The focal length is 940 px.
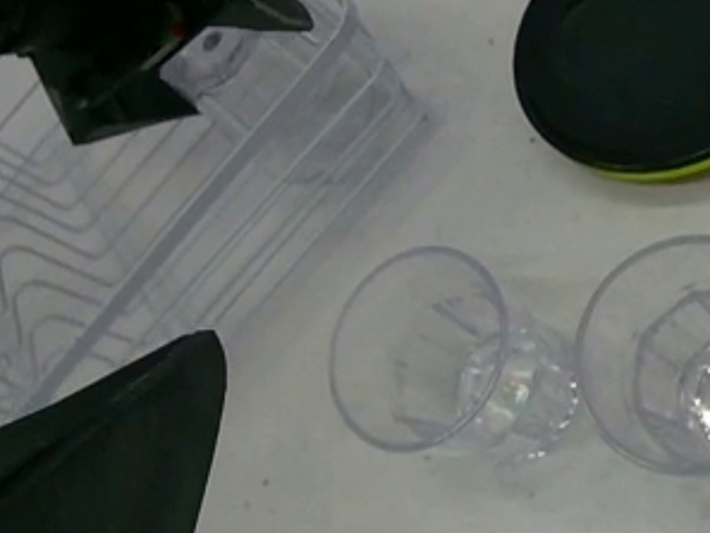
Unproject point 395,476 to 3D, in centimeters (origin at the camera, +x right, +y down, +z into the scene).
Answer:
(2.1, 10.2, 46.5)

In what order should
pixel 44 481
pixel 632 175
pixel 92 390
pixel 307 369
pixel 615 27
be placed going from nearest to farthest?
pixel 44 481 → pixel 92 390 → pixel 632 175 → pixel 615 27 → pixel 307 369

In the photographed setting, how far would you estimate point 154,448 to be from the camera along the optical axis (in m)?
0.12

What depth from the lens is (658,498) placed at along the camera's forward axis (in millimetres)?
384

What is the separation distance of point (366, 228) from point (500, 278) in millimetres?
95

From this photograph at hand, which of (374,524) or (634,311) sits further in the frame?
(374,524)

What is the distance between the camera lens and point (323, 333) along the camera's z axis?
522 millimetres

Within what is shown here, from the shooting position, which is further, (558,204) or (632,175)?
(558,204)

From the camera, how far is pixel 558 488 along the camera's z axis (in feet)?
1.35

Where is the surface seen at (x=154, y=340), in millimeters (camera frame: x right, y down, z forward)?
(-120, 44, 603)

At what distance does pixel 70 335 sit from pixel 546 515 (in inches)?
14.41

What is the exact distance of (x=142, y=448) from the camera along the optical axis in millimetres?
122

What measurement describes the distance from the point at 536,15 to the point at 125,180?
0.33 m

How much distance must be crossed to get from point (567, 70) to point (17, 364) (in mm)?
428

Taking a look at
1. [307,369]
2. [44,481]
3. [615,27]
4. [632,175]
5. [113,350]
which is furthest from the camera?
[113,350]

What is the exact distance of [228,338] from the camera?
56.5cm

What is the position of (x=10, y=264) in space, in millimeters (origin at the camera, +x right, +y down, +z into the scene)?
(-245, -3, 724)

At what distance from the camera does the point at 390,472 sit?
46.8cm

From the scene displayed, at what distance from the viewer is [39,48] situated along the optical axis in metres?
0.42

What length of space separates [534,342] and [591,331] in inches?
1.18

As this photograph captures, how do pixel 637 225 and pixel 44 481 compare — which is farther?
pixel 637 225

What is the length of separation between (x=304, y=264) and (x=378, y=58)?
124mm

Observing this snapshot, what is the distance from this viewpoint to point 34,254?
2.312 ft
